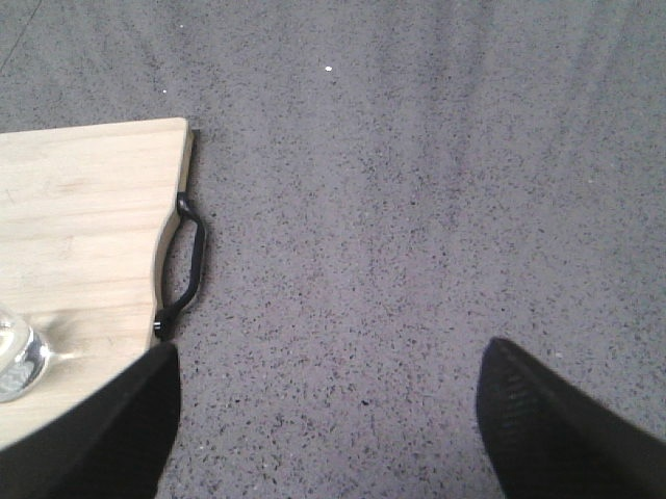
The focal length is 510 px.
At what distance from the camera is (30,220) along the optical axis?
364 mm

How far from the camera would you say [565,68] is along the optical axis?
0.45 meters

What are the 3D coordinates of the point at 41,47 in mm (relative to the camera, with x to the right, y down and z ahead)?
(-307, -199, 533)

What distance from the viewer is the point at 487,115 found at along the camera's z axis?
0.42 meters

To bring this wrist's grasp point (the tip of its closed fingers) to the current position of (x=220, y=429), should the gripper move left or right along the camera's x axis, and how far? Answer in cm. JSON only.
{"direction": "left", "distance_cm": 6.5}

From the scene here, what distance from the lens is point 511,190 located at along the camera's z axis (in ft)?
1.22

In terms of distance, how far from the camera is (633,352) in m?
0.29

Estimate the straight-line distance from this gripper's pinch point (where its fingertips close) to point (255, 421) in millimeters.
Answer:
186

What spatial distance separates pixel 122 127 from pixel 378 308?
0.854ft

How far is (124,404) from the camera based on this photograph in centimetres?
8.8

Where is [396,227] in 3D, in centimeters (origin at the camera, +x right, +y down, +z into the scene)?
(4.2, -0.8, 35.9)

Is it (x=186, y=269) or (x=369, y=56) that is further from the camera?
(x=369, y=56)

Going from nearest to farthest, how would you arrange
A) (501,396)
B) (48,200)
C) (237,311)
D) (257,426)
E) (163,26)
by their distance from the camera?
(501,396) < (257,426) < (237,311) < (48,200) < (163,26)

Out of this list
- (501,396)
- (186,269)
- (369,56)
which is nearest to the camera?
(501,396)

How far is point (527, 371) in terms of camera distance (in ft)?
0.31

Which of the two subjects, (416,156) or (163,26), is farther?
(163,26)

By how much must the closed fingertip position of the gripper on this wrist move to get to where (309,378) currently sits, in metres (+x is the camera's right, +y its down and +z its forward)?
(-0.017, 0.050, 0.179)

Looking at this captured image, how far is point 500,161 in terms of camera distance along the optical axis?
391 millimetres

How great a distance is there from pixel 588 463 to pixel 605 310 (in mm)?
271

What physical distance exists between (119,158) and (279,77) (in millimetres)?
165

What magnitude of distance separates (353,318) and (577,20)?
0.39 m

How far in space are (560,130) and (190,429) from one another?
0.34 m

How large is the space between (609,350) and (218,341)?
0.23 m

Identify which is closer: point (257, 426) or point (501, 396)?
point (501, 396)

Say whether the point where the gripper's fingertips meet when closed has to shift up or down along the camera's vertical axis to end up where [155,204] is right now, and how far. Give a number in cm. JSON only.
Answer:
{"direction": "up", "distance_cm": 5.6}

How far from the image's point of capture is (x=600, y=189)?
1.203 ft

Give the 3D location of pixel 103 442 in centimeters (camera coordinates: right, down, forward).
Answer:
(-3.7, 3.2, 8.1)
